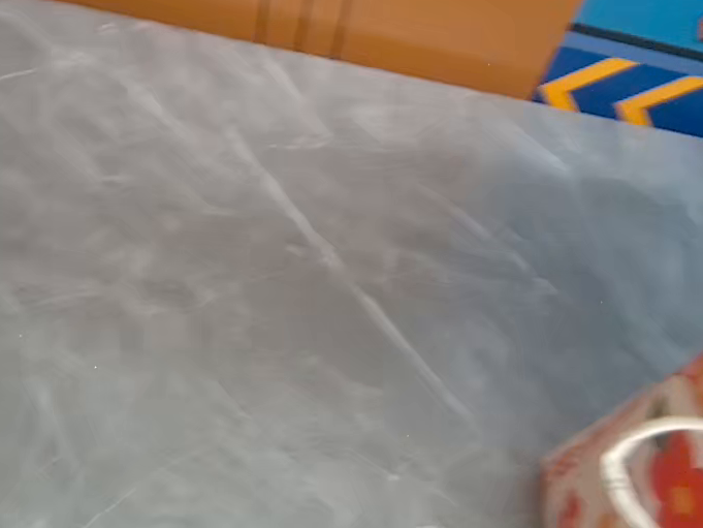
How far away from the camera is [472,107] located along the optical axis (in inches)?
25.42

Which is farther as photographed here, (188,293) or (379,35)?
(379,35)

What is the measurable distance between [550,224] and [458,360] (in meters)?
0.160

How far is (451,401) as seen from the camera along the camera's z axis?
483 mm

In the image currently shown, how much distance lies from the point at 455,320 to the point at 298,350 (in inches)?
4.73

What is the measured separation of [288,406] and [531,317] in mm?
199

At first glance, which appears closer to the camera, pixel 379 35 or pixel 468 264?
pixel 468 264

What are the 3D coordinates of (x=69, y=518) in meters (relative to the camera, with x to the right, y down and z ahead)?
(-0.155, 0.128, 0.398)

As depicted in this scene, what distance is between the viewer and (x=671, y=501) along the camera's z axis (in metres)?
0.269

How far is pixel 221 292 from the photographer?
48.8 centimetres

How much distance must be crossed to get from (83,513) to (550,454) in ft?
0.955

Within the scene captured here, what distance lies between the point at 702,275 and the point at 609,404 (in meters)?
0.168

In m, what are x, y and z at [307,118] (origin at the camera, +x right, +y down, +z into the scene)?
(-0.039, -0.119, 0.591)

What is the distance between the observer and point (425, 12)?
0.617 m

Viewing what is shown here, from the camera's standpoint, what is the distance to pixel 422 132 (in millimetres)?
613

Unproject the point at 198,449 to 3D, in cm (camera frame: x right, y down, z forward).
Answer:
(-9.2, 10.2, 43.2)

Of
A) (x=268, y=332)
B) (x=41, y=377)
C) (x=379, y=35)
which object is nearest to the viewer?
(x=41, y=377)

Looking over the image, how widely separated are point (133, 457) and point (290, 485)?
94 mm

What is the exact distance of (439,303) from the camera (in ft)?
1.715

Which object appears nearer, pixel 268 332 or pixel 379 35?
pixel 268 332

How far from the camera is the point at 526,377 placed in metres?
0.505

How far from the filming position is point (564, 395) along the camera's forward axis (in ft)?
1.656

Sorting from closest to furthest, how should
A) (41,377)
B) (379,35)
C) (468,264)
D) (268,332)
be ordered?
(41,377)
(268,332)
(468,264)
(379,35)
